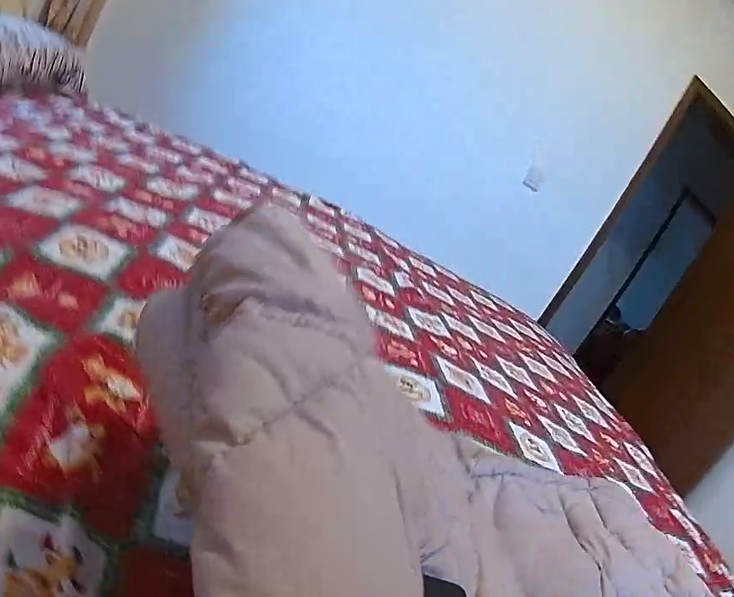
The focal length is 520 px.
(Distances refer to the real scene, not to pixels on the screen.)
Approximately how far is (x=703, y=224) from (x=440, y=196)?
3345 mm

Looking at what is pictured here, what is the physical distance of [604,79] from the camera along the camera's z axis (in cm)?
218.8

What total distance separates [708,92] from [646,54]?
0.425 meters

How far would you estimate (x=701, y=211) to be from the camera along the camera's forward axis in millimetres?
4107

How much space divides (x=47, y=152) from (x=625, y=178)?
2487 millimetres

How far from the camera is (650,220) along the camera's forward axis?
414.7cm

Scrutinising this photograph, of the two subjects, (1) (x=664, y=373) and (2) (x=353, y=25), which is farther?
(1) (x=664, y=373)

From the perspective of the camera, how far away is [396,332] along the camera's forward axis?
73.6 centimetres

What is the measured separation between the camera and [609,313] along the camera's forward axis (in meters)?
4.428

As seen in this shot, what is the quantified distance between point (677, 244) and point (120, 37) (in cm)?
453.7

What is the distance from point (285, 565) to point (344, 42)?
7.462 feet

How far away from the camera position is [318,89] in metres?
2.103

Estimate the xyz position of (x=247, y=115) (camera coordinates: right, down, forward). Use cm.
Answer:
(-49.1, -79.1, 209.9)

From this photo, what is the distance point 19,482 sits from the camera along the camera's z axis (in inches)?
8.40

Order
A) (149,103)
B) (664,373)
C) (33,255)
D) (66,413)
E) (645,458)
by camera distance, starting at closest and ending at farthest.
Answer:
(66,413)
(33,255)
(645,458)
(149,103)
(664,373)

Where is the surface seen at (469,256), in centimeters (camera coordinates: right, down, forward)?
(48.4, -20.5, 245.8)

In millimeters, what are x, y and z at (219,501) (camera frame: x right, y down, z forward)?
(-21, 29, 69)

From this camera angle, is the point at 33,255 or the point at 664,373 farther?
the point at 664,373

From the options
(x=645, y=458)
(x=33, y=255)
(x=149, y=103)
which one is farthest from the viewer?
(x=149, y=103)

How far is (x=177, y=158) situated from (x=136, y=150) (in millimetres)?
121

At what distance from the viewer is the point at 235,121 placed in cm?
209.7

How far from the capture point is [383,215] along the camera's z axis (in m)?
2.343

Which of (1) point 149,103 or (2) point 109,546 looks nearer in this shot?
(2) point 109,546
